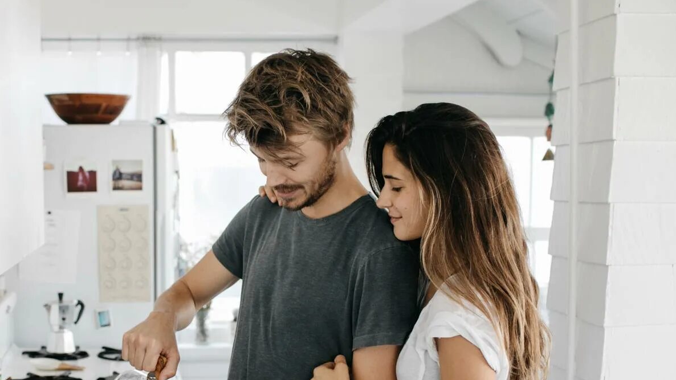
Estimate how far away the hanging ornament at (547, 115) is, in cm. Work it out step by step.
Endpoints: (552, 71), (548, 161)
Physical span ≈ 36.8 cm
Span in pixels = √((552 - 548)² + (161 - 71)²) = 90 px
Focal length ≈ 870 px
Distance = focal length × physical span / span in pixels = 870 × 36.8 / 90 = 355.7 cm
